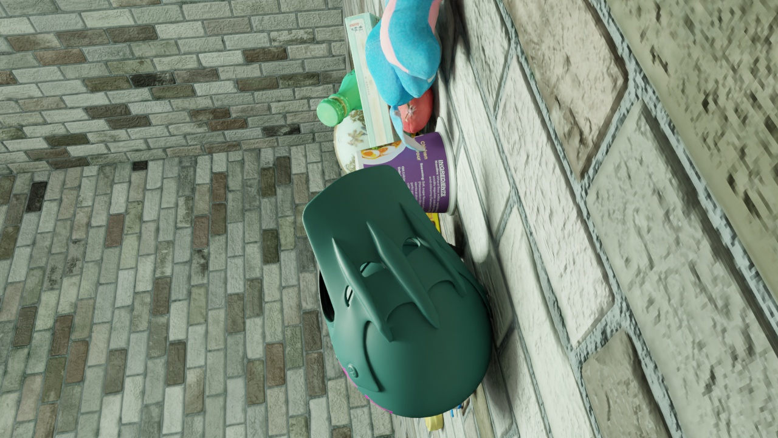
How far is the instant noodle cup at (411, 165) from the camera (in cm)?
76.4
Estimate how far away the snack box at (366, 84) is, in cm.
85.4
